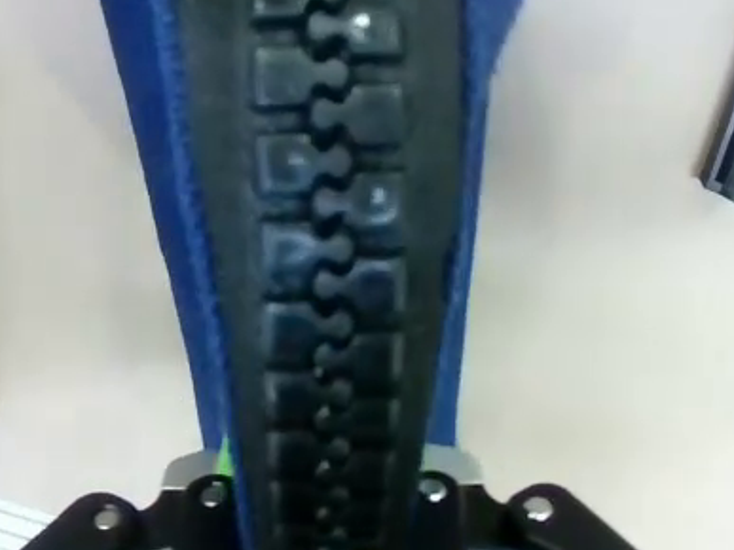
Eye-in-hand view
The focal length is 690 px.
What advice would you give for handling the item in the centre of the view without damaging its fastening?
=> Grip it gently and avoid pulling the interlocking teeth apart by force.
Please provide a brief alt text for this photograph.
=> Close-up of a zipped item near a gripper
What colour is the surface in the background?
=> The background surface is off-white.
pixel (241, 446) or pixel (501, 480) nearer to camera
Answer in a sentence.
=> Between pixel (241, 446) and pixel (501, 480), the one that comes first in depth is pixel (241, 446).
